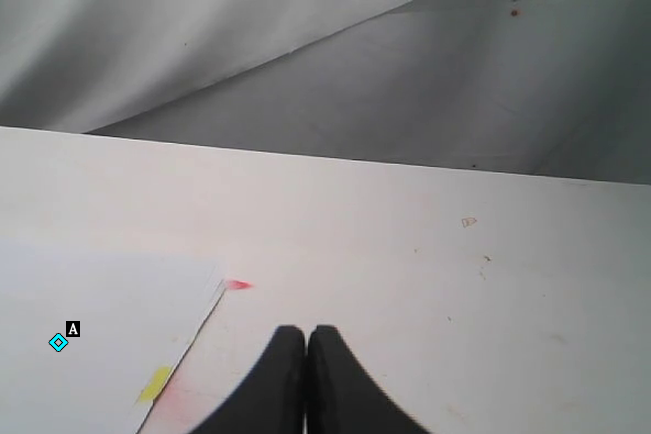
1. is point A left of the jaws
Yes.
